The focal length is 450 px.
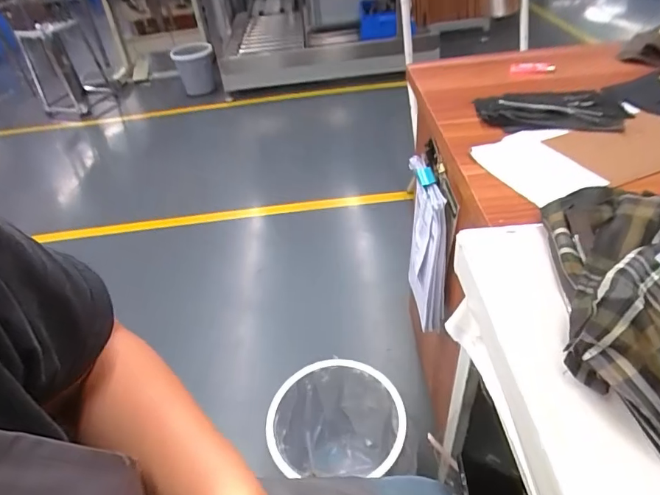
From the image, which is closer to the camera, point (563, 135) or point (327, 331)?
point (563, 135)

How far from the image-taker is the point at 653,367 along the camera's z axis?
1.038 ft

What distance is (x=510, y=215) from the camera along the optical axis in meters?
0.547

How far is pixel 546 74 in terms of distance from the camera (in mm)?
849

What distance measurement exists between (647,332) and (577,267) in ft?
0.405

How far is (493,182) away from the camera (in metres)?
0.603

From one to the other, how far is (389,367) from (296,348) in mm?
857

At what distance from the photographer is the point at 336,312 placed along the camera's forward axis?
1.972m

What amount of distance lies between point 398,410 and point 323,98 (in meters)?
2.113

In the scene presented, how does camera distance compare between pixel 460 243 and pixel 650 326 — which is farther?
pixel 460 243

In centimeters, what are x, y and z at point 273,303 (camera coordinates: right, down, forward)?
(-26.4, 26.4, 210.9)

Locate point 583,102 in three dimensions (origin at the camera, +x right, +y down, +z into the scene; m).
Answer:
(0.402, -0.231, 0.715)

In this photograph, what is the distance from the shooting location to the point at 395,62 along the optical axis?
2443mm

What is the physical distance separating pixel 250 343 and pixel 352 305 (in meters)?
0.580

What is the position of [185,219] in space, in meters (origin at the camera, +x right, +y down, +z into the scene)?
(-0.592, -0.116, 1.843)

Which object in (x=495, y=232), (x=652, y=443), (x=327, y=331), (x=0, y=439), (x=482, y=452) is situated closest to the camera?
(x=0, y=439)

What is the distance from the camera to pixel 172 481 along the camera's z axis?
26.3 centimetres

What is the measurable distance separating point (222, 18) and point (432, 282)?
2.266 meters

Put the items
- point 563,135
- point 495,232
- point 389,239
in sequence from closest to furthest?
point 495,232
point 563,135
point 389,239

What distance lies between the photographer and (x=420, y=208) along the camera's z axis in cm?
87.9

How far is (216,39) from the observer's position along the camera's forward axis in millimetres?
2621

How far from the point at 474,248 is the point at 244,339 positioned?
1.820 m

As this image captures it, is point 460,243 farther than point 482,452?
No
